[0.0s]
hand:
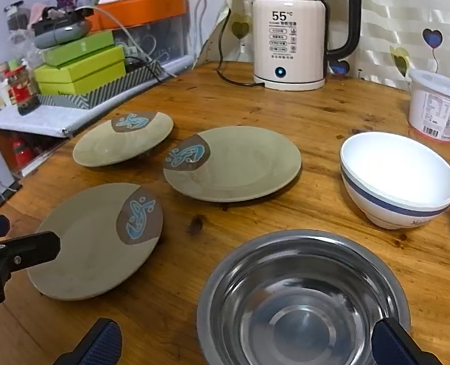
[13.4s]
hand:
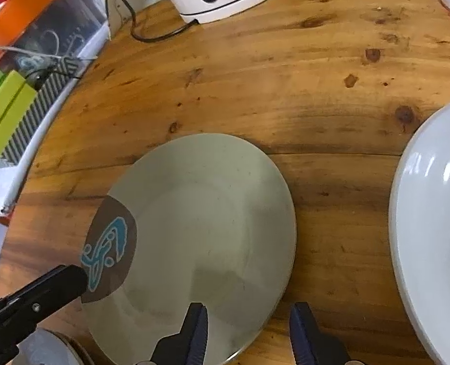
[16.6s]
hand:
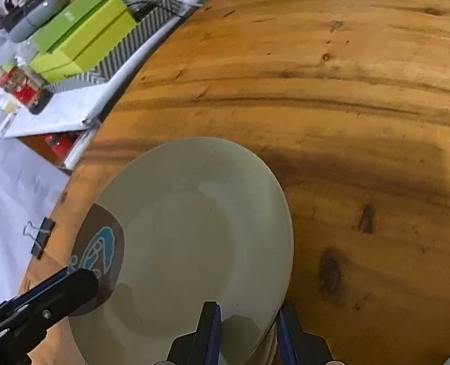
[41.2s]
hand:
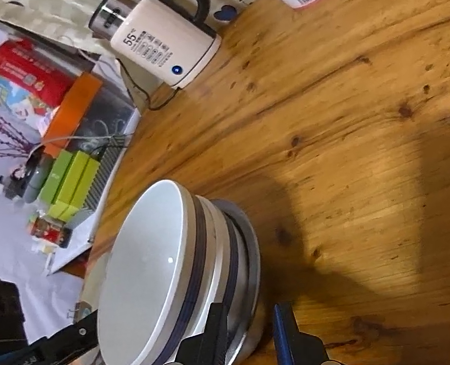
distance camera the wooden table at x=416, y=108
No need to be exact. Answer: 15 centimetres
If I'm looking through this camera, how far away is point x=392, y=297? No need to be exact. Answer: 12 centimetres
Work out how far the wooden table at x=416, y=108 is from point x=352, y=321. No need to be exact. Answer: 13 centimetres
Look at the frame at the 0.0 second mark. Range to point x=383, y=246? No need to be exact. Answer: 23 centimetres
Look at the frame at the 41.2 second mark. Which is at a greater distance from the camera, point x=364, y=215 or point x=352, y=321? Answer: Point x=364, y=215
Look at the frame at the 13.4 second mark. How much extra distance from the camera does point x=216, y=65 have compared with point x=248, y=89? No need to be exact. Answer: 4 centimetres
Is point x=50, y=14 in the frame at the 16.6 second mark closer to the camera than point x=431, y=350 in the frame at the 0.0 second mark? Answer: No
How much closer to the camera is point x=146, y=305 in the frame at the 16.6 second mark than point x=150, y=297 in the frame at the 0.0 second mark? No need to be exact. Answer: 6 centimetres
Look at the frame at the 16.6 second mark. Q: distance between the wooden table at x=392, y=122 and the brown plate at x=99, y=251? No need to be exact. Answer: 22 centimetres
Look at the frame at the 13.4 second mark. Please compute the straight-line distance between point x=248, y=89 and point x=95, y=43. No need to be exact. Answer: 50 centimetres
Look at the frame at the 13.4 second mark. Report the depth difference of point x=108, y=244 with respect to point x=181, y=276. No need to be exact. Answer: 3 centimetres
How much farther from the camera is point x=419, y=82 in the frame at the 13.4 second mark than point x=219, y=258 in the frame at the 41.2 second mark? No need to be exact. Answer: 4 centimetres
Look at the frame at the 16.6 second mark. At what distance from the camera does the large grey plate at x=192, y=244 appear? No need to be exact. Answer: 16 centimetres
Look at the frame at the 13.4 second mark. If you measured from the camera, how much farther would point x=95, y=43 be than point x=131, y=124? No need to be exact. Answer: 27 centimetres
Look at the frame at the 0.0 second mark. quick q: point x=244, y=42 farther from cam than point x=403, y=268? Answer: Yes
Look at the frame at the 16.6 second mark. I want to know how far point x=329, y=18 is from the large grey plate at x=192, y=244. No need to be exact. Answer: 29 centimetres
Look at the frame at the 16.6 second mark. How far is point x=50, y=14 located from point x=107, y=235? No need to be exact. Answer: 50 centimetres
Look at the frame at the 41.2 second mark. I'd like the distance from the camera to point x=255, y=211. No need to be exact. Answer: 22 centimetres
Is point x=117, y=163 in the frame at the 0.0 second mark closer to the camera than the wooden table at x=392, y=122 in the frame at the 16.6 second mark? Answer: No
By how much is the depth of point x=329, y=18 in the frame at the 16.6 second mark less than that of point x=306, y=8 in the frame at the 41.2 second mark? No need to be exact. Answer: 5 centimetres
